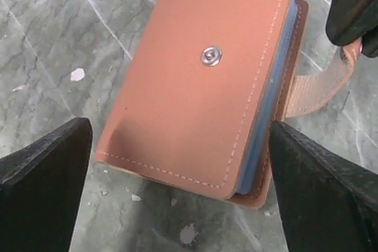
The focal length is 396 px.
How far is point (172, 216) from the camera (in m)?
0.180
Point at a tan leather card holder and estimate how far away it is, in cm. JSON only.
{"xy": [205, 76], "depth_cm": 15.9}
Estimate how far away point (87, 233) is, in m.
0.177
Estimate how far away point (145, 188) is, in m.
0.184
